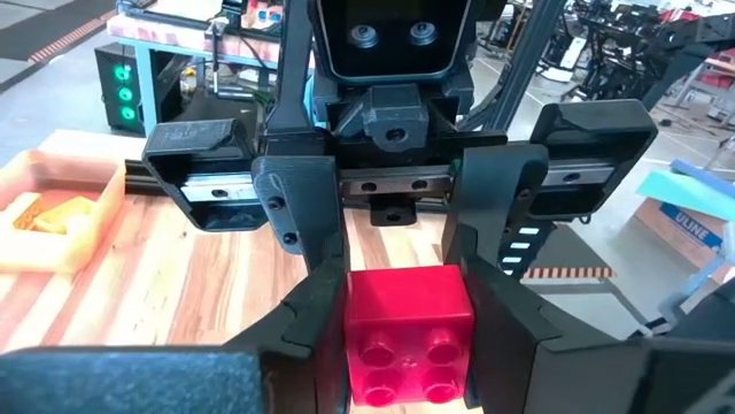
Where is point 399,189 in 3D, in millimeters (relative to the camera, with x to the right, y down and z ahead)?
(11, -8, 144)

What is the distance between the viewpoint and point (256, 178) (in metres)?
0.130

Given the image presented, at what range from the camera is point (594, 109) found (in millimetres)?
134

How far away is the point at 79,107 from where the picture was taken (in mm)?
2391

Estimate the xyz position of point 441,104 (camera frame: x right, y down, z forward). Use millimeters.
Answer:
(27, -40, 141)

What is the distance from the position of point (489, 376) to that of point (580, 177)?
0.343 ft

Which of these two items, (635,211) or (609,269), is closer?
(609,269)

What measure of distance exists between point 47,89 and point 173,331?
301.7 cm

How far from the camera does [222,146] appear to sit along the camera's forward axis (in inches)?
5.47

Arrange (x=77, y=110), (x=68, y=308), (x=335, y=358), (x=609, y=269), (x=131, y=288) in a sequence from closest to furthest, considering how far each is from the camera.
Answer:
1. (x=335, y=358)
2. (x=68, y=308)
3. (x=131, y=288)
4. (x=609, y=269)
5. (x=77, y=110)

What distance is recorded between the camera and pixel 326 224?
0.133m

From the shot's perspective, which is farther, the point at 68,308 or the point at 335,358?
the point at 68,308

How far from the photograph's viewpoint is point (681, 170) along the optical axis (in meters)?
2.650

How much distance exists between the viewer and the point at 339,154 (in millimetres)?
138

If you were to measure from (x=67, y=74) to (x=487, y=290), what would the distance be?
3650 millimetres

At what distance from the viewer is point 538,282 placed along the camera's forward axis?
196.3cm

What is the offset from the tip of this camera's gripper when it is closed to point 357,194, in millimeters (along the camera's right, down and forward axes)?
(-15, -25, 39)

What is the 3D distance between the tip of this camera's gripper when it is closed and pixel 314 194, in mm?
43

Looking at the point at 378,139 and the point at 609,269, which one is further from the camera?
the point at 609,269

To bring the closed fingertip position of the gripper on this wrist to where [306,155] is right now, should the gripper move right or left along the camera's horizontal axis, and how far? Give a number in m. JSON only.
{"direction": "left", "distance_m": 0.031}

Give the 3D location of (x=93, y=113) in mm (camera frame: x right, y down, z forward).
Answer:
(-1780, -626, 2372)

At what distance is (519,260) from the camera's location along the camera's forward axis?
32.72 inches

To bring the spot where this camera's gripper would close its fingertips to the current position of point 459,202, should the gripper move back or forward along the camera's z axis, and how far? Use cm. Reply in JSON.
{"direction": "forward", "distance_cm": 1.9}

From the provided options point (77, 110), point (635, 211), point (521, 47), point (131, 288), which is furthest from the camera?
point (635, 211)

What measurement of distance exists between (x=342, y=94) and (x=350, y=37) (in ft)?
0.065

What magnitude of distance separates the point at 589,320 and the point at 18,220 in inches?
83.49

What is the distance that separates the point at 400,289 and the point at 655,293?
8.647ft
